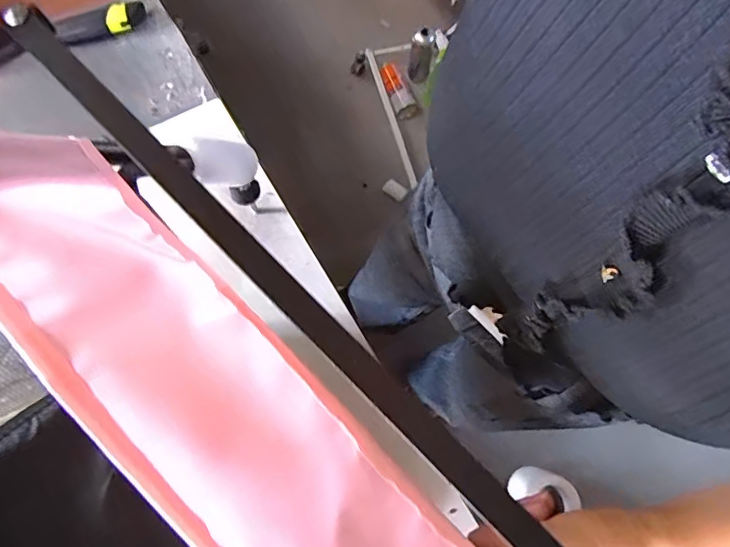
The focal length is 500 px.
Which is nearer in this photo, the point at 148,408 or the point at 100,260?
the point at 148,408

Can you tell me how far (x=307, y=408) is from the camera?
257 mm

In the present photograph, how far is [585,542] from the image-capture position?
0.953 feet

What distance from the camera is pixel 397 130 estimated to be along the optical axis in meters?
1.501

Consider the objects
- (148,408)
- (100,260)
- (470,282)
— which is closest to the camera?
(148,408)

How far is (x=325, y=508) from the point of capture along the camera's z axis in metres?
0.233

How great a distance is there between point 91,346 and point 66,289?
0.032m

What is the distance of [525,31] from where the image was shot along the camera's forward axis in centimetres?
18.8

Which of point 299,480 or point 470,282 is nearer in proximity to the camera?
point 299,480

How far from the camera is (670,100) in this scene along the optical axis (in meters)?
0.161

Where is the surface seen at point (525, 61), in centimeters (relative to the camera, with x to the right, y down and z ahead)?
(6.2, -8.2, 19.3)

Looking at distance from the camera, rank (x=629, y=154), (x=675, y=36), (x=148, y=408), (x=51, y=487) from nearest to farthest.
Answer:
(x=675, y=36)
(x=629, y=154)
(x=148, y=408)
(x=51, y=487)

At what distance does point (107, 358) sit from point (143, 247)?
0.073 m

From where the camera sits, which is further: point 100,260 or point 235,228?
point 100,260

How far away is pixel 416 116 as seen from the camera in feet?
4.971

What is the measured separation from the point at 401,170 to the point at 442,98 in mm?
1289

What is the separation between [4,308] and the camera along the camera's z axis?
204 millimetres

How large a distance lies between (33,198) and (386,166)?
130.2cm

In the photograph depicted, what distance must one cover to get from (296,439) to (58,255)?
14.2 cm

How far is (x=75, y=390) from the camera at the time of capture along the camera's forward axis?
0.199m

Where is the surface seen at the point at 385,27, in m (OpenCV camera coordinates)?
(0.065, -0.796, 1.616)

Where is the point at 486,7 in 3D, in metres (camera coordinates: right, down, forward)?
(0.049, -0.106, 0.199)

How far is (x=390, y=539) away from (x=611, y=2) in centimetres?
24.1
